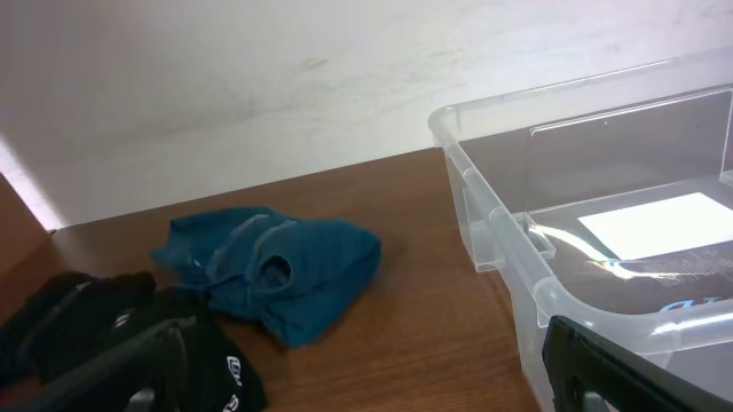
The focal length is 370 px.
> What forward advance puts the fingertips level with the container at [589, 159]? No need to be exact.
Roughly 30 centimetres.
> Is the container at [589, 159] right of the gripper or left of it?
right
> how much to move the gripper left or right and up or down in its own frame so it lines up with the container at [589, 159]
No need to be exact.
Right: 23 centimetres; down: 5 centimetres.
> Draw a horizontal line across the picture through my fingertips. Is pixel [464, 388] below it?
Yes.
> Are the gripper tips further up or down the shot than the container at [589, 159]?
Down.
